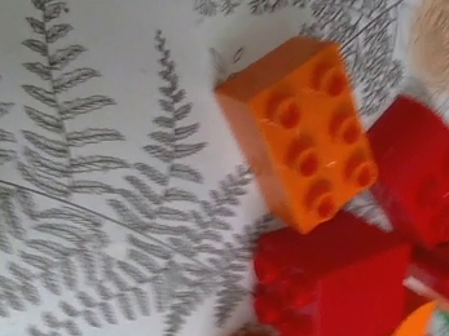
Prompt: depth of the point at column 81, row 19
Measure in inches.
Response: ~4.8 in

Prompt: Taking 9 in as the threshold, is the point at column 312, row 30 beyond it from the camera? Return a boolean.
Response: false

Prompt: Which one's nearer, the point at column 416, row 46 or the point at column 35, row 157?
Response: the point at column 35, row 157

Prompt: Which is nearest the camera out of the point at column 48, row 239 and the point at column 359, row 8?
Response: the point at column 48, row 239

Prompt: Give me the depth of the point at column 54, row 89. Measure in inches.
Response: ~4.8 in

